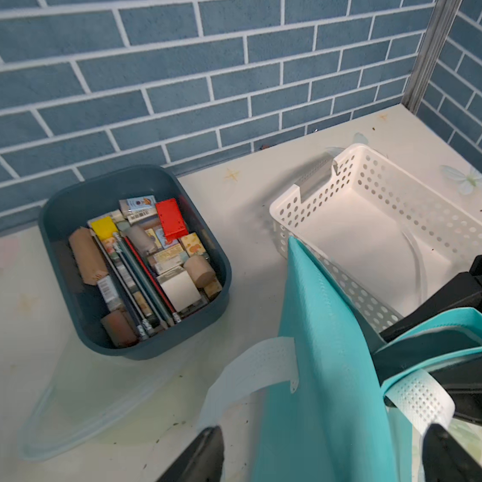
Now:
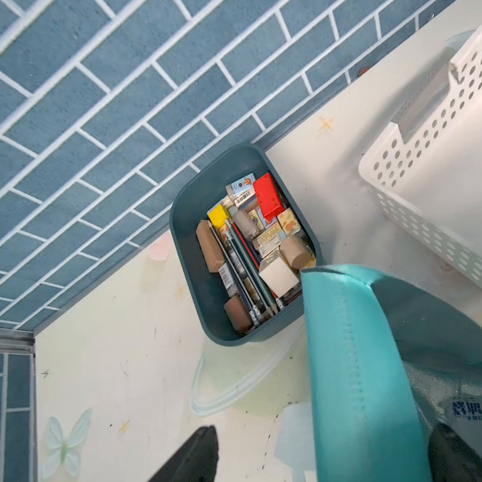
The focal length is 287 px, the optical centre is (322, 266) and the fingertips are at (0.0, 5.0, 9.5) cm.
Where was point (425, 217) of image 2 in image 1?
[325, 255]
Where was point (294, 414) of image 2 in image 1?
[182, 434]
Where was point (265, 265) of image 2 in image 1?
[164, 279]
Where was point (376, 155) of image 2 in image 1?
[282, 204]
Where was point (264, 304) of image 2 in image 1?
[159, 318]
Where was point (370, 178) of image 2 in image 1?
[278, 219]
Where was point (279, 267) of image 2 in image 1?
[183, 281]
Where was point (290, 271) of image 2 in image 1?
[194, 287]
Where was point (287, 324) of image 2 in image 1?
[182, 339]
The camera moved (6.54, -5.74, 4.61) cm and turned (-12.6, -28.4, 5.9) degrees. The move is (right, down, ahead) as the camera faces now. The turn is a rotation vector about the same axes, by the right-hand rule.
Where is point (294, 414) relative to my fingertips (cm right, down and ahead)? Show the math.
Same point in image 1: (182, 434)
Lens distortion: small
With the camera's turn undone = (182, 434) rotated by (12.6, 28.4, -5.9) degrees = (351, 351)
Shift in y = 351 - 414 = -63 px
Pixels from centre = 351 - 266 = 85 px
Depth = (focal length * move down - pixels from centre * move ahead) / shift = (287 * (-5.74) - 85 * 4.61) / (-63) = (-1647.38 - 391.85) / (-63) = -2039.23 / (-63) = 32.4 cm
Right of the camera ≈ -3.1 cm
Down from the camera ≈ 15.5 cm
From the fingertips = (right, down, depth) - fingertips = (-3.1, 15.5, 32.4) - (0.0, 5.0, 9.5) = (-3.1, 10.5, 22.9) cm
If I closed now, would that point be between the fingertips? no
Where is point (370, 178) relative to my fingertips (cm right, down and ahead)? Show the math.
Same point in image 1: (278, 219)
Lens distortion: small
With the camera's turn undone = (278, 219) rotated by (12.6, 28.4, -5.9) degrees = (418, 143)
Shift in x = 418 - 370 = 48 px
Pixels from centre = 418 - 322 = 96 px
Depth = (focal length * move right - pixels from centre * move ahead) / shift = (287 * 6.54 - 96 * 4.61) / 48 = (1876.98 - 442.56) / 48 = 1434.42 / 48 = 29.9 cm
Right of the camera ≈ 5.0 cm
Down from the camera ≈ -8.6 cm
From the fingertips = (right, down, depth) - fingertips = (5.0, -8.6, 29.9) - (0.0, 5.0, 9.5) = (5.0, -13.6, 20.4) cm
If I closed now, would that point be between the fingertips? no
